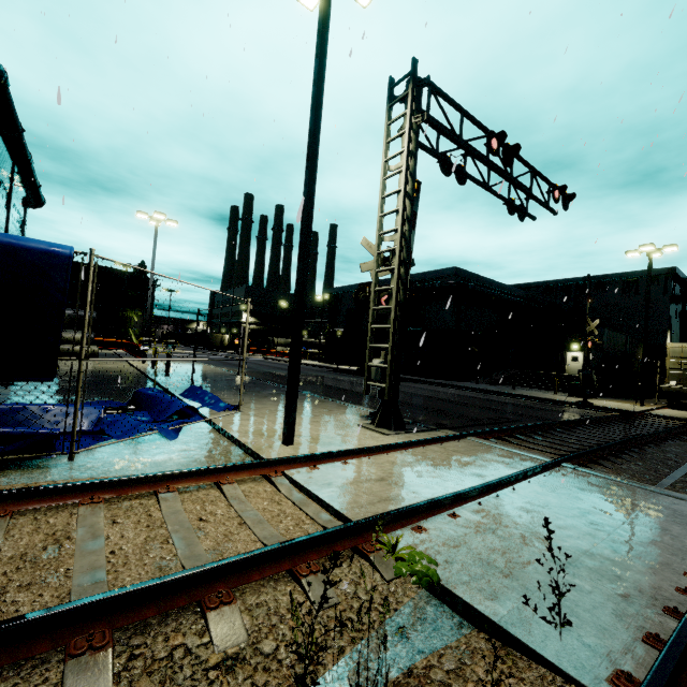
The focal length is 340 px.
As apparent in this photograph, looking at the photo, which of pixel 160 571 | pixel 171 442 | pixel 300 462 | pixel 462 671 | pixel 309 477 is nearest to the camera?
pixel 462 671

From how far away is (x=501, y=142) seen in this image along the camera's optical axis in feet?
31.9

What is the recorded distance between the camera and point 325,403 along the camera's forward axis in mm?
12180

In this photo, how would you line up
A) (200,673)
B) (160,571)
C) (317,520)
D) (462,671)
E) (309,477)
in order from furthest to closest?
(309,477), (317,520), (160,571), (462,671), (200,673)

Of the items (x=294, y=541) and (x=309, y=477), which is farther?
(x=309, y=477)

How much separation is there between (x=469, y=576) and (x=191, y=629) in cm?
222

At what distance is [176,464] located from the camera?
5.48 m

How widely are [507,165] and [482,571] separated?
35.3ft

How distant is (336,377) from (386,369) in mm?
20397

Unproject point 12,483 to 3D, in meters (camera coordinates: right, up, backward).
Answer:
(-4.19, -1.77, -4.34)

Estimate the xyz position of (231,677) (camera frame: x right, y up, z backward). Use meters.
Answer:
(-0.66, -1.95, -2.01)

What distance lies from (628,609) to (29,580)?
4.63 m

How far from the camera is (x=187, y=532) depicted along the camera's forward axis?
339 centimetres

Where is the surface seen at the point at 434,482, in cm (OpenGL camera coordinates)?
(137, -210, -520)

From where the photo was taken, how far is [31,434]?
5.15 metres

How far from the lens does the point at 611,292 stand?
48031mm

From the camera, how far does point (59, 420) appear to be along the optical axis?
6262 millimetres

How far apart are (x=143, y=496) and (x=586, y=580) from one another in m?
4.66

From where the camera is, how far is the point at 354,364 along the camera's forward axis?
33.6 metres

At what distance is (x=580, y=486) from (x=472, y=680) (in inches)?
180

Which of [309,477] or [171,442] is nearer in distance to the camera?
[309,477]

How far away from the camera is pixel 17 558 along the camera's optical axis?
2789mm
